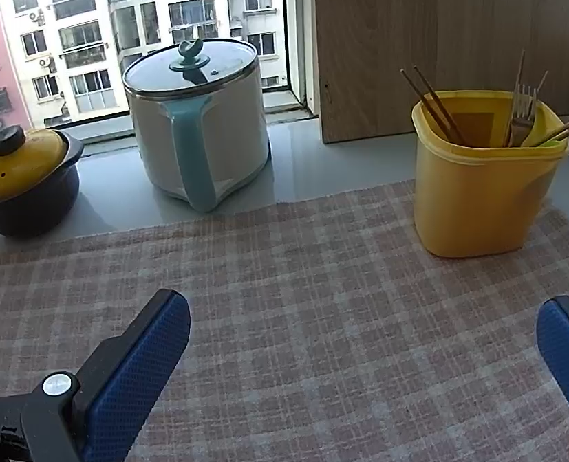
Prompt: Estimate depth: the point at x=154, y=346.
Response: ~9.7 centimeters

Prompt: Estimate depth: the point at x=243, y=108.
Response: ~46.8 centimeters

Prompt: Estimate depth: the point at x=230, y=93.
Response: ~44.0 centimeters

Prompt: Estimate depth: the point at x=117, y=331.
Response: ~38.6 centimeters

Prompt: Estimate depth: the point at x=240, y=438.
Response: ~30.6 centimeters

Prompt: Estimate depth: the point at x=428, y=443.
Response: ~28.3 centimeters

